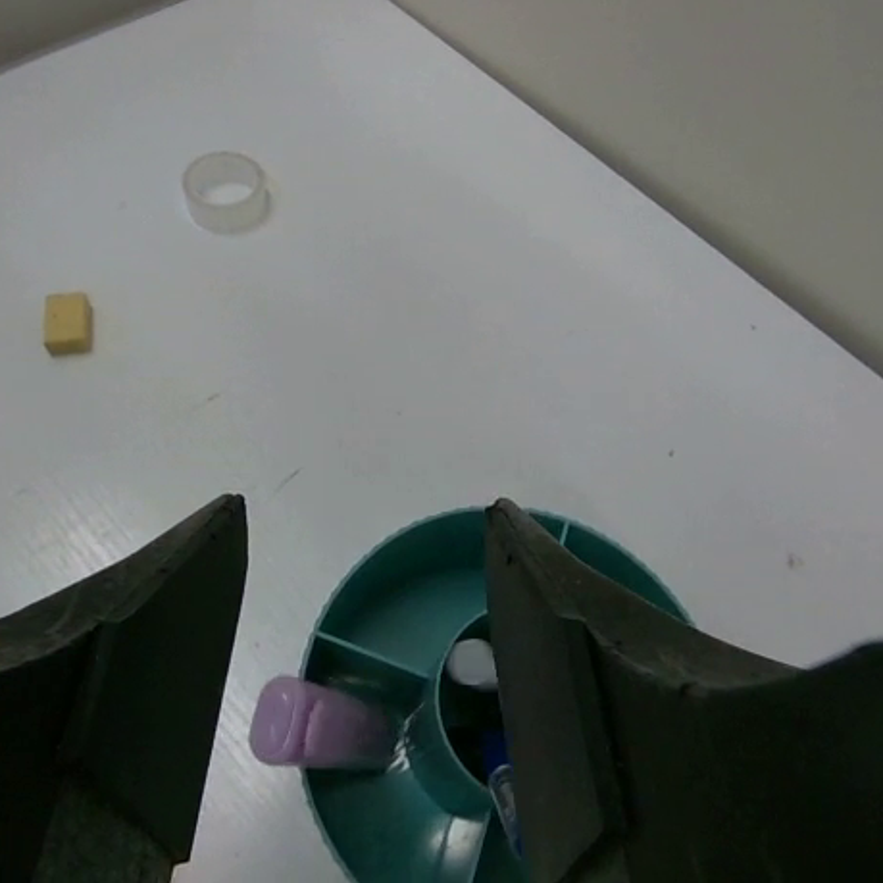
Q: With the gripper opened to 1.2 cm, will the small tan block eraser fit between the fingers? Return a boolean.
A: False
